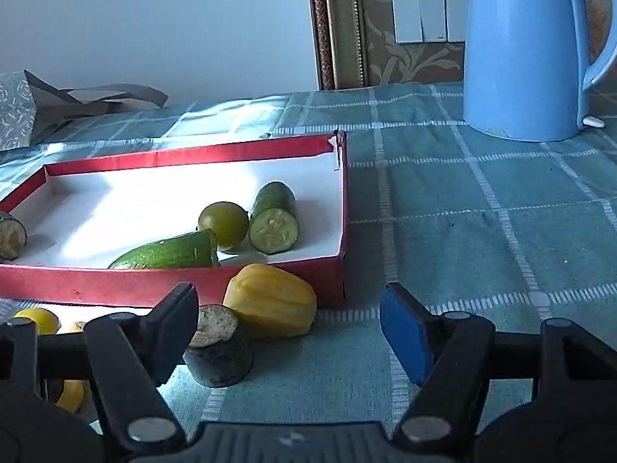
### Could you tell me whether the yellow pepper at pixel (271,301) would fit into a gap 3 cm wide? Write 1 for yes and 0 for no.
0

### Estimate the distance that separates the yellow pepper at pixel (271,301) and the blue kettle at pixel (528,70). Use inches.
14.6 in

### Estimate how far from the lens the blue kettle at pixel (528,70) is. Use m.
0.432 m

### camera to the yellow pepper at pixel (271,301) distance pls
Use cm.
23.3 cm

